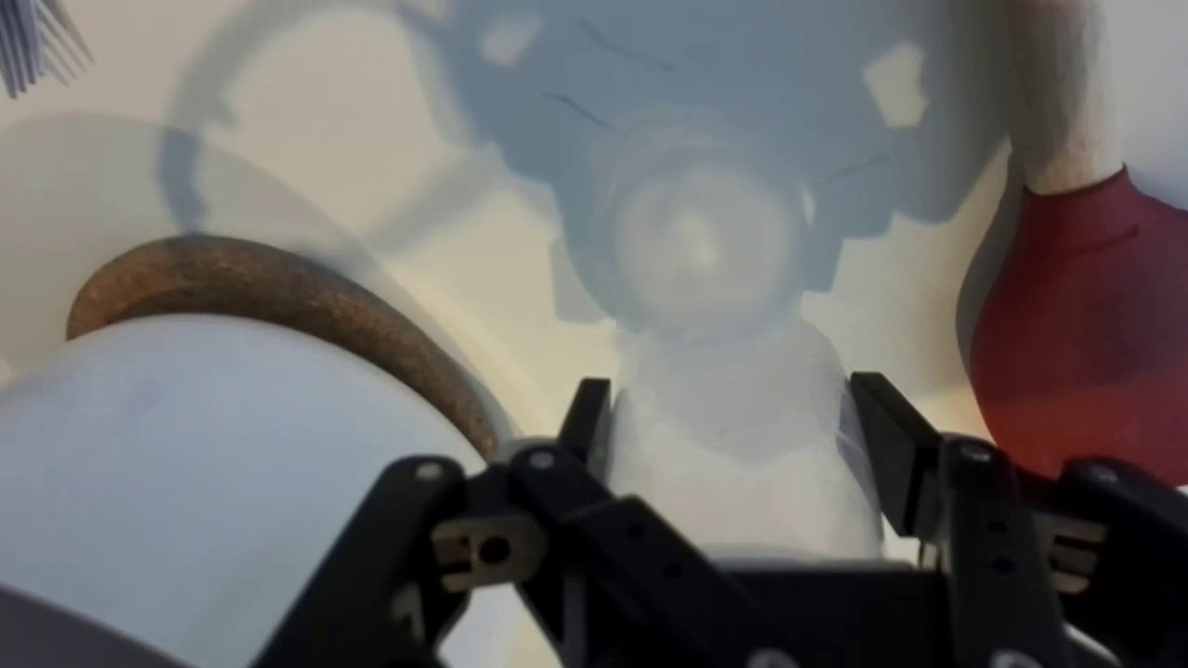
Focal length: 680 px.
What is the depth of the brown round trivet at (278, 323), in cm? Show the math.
Actual size ≈ 13.7 cm
Edges: (97, 271), (463, 377)
Size in pixels = sqrt((463 - 97)^2 + (377 - 271)^2) = 381 px
Distance from the camera = focal length * actual size / size in pixels = 680 * 13.7 / 381 = 24.5 cm
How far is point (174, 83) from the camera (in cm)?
20.5
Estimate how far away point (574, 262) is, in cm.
21.5
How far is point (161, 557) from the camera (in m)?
0.15
